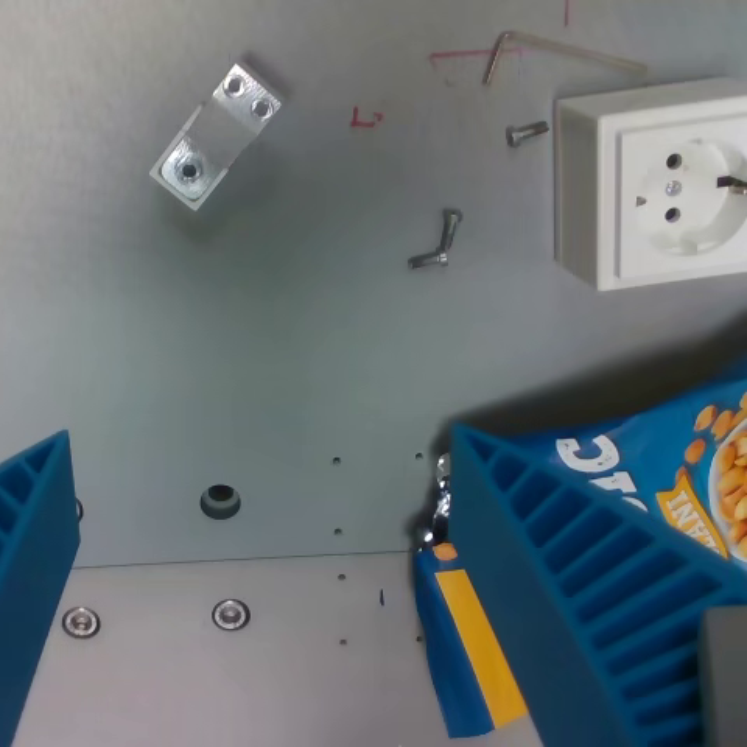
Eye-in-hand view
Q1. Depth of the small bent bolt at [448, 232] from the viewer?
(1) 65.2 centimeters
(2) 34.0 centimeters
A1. (2) 34.0 centimeters

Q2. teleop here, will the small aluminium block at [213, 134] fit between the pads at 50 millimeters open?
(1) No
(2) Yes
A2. (2) Yes

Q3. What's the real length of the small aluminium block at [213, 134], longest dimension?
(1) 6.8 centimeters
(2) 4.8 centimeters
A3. (2) 4.8 centimeters

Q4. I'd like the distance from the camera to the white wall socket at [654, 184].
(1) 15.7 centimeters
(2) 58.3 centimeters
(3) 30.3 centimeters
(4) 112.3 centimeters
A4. (3) 30.3 centimeters

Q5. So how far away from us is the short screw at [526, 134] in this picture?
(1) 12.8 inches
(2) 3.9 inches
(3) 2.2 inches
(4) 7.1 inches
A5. (1) 12.8 inches

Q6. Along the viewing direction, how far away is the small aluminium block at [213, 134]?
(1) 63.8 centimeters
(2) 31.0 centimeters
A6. (2) 31.0 centimeters

